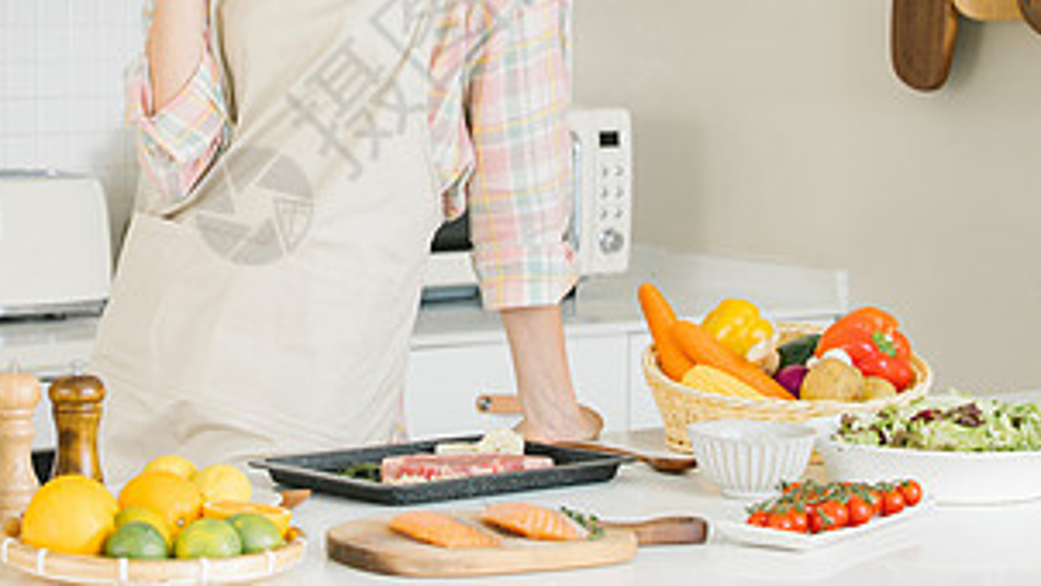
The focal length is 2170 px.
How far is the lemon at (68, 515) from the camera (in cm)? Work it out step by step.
Opposite edges: (21, 515), (116, 515)
True size ≈ 6.5 cm
Size in pixels = 116 - 21 = 95 px
Distance = focal length × true size / size in pixels = 2170 × 6.5 / 95 = 148.5 cm
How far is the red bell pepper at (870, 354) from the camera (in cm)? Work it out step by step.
Opposite edges: (820, 338), (916, 378)
True size ≈ 10.0 cm
Size in pixels = √((916 - 820)² + (378 - 338)²) = 104 px
Distance = focal length × true size / size in pixels = 2170 × 10.0 / 104 = 208.7 cm
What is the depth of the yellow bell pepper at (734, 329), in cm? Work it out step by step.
Opposite edges: (716, 304), (769, 357)
True size ≈ 7.4 cm
Size in pixels = √((769 - 716)² + (357 - 304)²) = 75 px
Distance = focal length × true size / size in pixels = 2170 × 7.4 / 75 = 214.1 cm
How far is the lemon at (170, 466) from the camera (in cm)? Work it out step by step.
Opposite edges: (148, 463), (197, 473)
True size ≈ 3.7 cm
Size in pixels = √((197 - 148)² + (473 - 463)²) = 50 px
Distance = focal length × true size / size in pixels = 2170 × 3.7 / 50 = 160.6 cm
